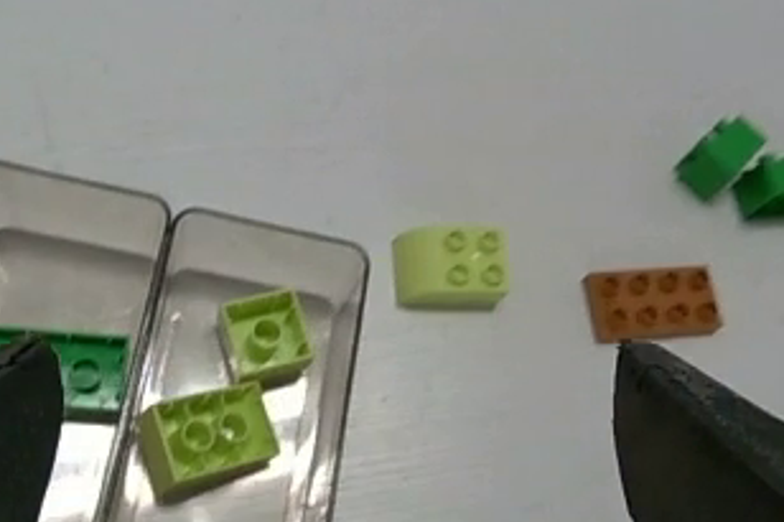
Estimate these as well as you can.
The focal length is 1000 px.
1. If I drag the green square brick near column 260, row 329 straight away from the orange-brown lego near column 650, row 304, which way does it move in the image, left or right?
left
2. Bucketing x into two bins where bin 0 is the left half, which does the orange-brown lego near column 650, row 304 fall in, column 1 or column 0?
column 1
